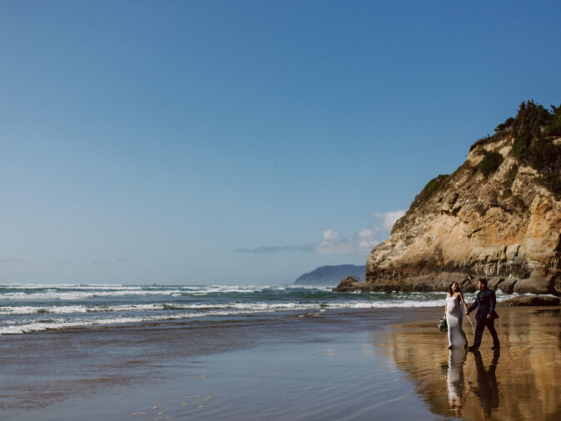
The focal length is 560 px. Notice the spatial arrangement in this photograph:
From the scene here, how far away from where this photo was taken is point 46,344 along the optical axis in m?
13.7

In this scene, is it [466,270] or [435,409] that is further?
[466,270]

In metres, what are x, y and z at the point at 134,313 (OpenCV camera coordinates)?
(-6.79, 4.79, 26.06)

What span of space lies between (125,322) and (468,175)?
145 ft

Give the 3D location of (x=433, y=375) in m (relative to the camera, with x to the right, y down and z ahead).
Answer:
(2.38, 2.58, 8.64)

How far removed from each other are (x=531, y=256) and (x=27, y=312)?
119 feet

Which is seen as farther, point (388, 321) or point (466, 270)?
point (466, 270)

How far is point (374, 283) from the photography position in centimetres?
5791

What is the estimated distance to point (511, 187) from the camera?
49.3m

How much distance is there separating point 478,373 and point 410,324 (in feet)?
35.7

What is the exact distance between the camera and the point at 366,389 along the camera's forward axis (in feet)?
24.5

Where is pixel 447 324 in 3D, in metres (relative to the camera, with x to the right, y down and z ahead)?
(3.64, 2.50, 12.14)

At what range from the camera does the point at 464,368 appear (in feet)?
30.5

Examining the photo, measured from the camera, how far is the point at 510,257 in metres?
46.0

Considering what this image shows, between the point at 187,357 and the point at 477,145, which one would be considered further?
the point at 477,145

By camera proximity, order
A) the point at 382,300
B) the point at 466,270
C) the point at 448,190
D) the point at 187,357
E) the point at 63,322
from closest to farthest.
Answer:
the point at 187,357 < the point at 63,322 < the point at 382,300 < the point at 466,270 < the point at 448,190

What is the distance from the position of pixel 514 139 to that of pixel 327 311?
34199mm

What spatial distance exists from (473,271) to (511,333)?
34.7 m

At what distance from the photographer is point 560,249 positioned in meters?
42.1

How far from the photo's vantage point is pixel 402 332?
16466 millimetres

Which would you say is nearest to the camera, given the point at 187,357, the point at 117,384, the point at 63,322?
the point at 117,384

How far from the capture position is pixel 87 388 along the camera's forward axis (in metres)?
7.75

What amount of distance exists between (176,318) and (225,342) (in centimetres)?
975
